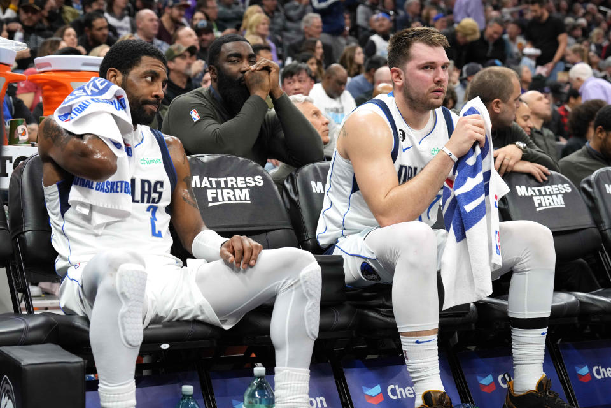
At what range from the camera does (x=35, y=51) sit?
15250 millimetres

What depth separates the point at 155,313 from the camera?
17.5ft

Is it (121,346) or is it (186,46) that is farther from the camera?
(186,46)

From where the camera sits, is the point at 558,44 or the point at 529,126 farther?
the point at 558,44

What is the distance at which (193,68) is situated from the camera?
560 inches

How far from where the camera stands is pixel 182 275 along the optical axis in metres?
5.56

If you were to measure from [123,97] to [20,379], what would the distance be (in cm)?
166

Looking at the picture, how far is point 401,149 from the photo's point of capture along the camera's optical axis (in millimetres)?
6383

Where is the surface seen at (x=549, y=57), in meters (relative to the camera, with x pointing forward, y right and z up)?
(24.37, 3.91, 2.35)

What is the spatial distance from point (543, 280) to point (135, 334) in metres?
2.16

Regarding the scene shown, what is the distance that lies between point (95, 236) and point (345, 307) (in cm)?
107

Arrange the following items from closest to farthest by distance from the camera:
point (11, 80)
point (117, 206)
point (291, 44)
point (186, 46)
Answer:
1. point (117, 206)
2. point (11, 80)
3. point (186, 46)
4. point (291, 44)

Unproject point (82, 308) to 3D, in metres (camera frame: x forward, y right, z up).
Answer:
(5.40, -0.79, -0.37)

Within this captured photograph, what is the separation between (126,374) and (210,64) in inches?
147

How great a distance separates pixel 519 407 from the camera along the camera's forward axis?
6.02 metres

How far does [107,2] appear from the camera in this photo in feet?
57.7

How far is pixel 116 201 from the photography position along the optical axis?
550 centimetres

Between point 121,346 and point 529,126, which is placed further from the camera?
point 529,126

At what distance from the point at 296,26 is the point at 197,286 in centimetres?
1623

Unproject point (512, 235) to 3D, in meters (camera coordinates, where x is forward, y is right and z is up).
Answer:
(6.24, 0.85, -0.13)

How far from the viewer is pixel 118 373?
15.3 feet

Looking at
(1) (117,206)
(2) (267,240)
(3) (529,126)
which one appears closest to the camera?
(1) (117,206)

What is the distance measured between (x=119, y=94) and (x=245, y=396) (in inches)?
47.8
